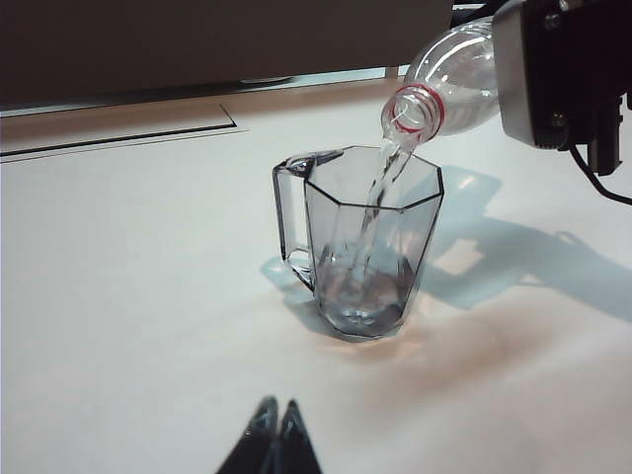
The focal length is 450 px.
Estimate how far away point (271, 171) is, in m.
0.485
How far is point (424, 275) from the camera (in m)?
0.346
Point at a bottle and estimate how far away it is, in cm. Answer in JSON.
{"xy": [448, 94], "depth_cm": 25.9}
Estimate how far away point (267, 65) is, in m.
0.674
